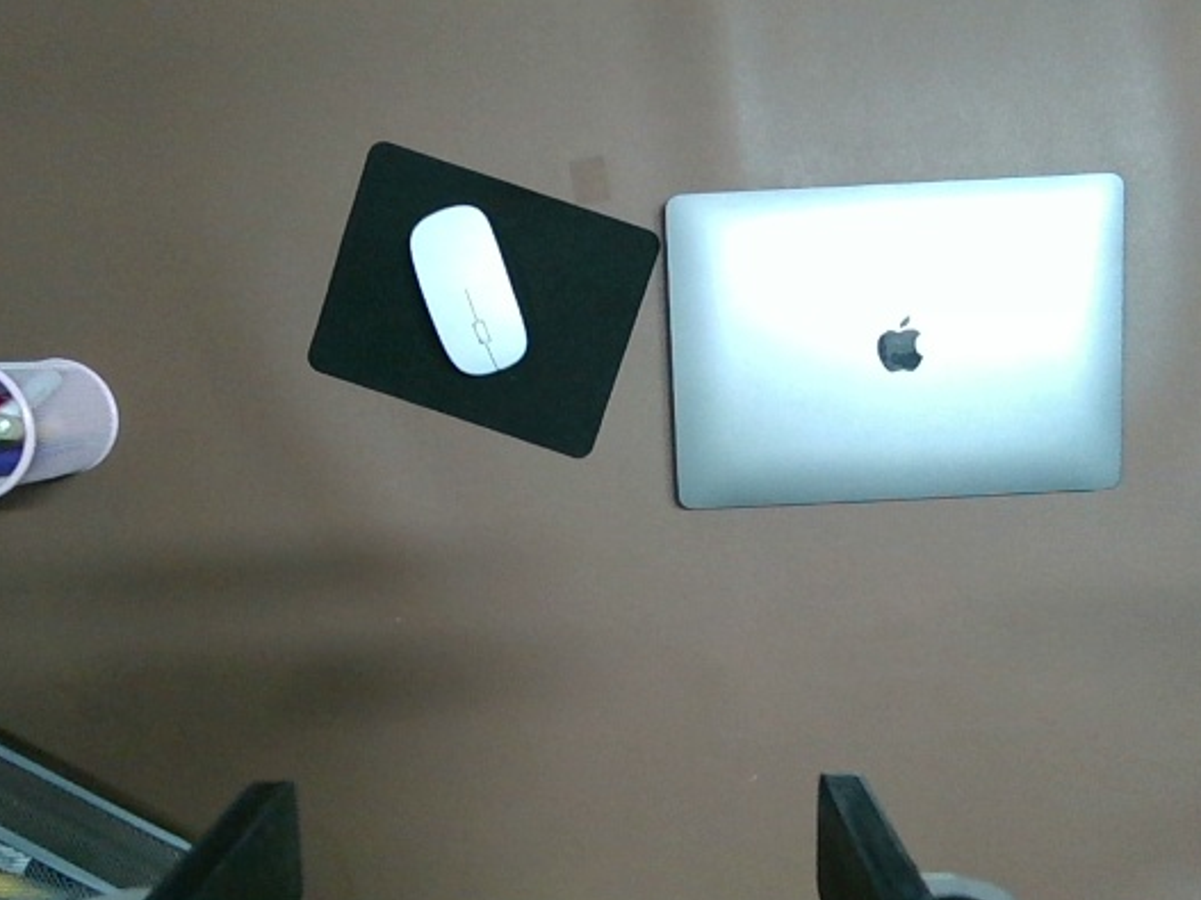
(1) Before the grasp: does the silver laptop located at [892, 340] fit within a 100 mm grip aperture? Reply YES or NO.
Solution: NO
